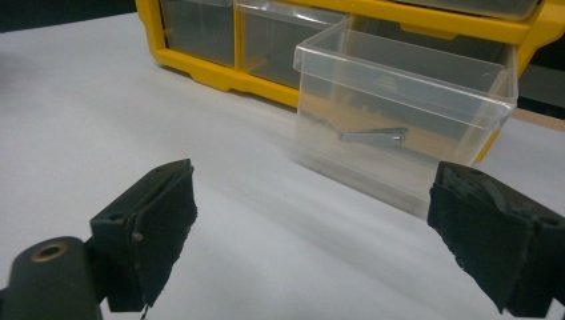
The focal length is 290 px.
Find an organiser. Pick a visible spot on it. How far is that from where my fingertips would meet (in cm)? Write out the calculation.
Where the fingertips would meet: at (304, 176), depth ≈ 11.2 cm
Organiser: at (407, 103), depth ≈ 15.6 cm
Ahead = object depth − fingertip depth = 15.6 − 11.2 = 4.4 cm
Right of the fingertips ≈ 5.9 cm
Down from the fingertips ≈ -3.7 cm
Straight-line distance = √(ahead² + right² + down²) = √(4.4² + 5.9² + (-3.7)²) = 8.2 cm
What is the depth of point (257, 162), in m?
0.247
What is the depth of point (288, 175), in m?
0.237
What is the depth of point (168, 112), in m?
0.300
